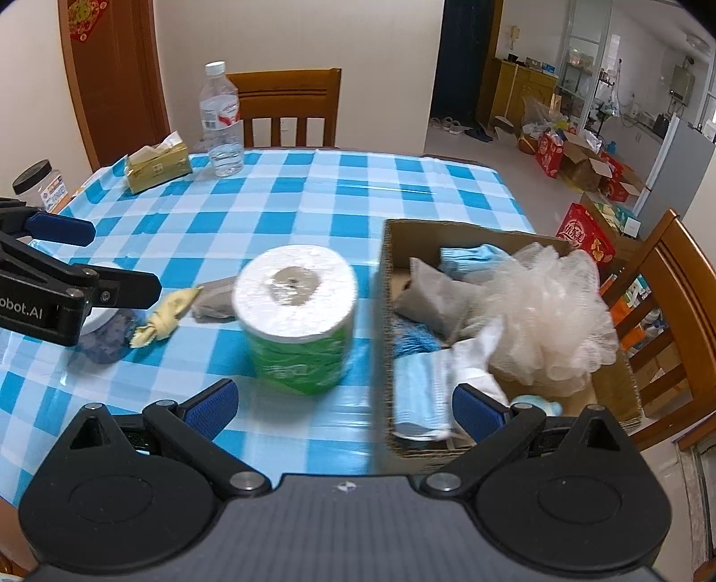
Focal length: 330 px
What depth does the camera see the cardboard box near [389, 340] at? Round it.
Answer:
Close to 0.26 m.
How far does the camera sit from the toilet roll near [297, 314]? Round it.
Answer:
The depth is 0.24 m.
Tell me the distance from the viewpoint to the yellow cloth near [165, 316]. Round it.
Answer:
0.33 m.
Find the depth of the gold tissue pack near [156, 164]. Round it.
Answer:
Depth: 0.52 m.
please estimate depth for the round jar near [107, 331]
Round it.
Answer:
About 0.28 m from the camera.
